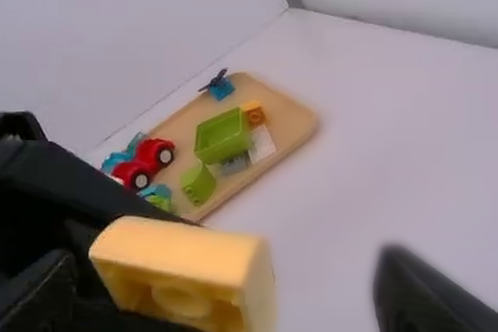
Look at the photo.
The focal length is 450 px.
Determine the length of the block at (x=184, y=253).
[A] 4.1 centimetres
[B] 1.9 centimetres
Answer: [A] 4.1 centimetres
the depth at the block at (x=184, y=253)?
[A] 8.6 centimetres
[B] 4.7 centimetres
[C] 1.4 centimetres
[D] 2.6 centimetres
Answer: [A] 8.6 centimetres
